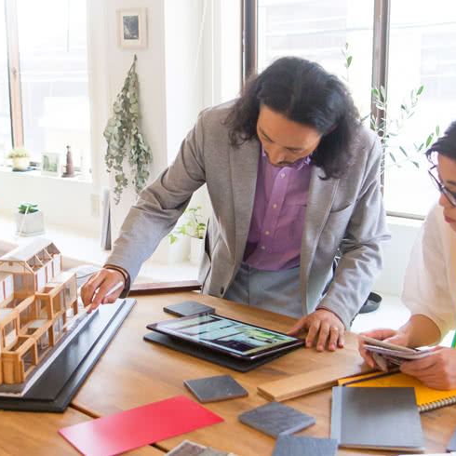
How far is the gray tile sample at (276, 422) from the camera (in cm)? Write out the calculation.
Opposite edges: (237, 418), (315, 421)
True span ~ 12.5 cm
Apparent span = sqrt((315 - 237)**2 + (421 - 418)**2) = 78 px
Focal length ~ 790 px
Distance = focal length * true span / apparent span = 790 * 12.5 / 78 = 126.6 cm
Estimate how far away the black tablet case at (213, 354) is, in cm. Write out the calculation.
Opposite edges: (143, 336), (301, 348)
True span ~ 31.6 cm
Apparent span = sqrt((301 - 143)**2 + (348 - 336)**2) = 158 px
Distance = focal length * true span / apparent span = 790 * 31.6 / 158 = 158.0 cm
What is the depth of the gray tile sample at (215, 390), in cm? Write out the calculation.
Opposite edges: (183, 382), (248, 394)
True span ~ 11.6 cm
Apparent span = sqrt((248 - 183)**2 + (394 - 382)**2) = 66 px
Distance = focal length * true span / apparent span = 790 * 11.6 / 66 = 138.8 cm
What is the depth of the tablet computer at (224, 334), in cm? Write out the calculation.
Opposite edges: (147, 326), (302, 342)
True span ~ 32.5 cm
Apparent span = sqrt((302 - 147)**2 + (342 - 326)**2) = 156 px
Distance = focal length * true span / apparent span = 790 * 32.5 / 156 = 164.6 cm
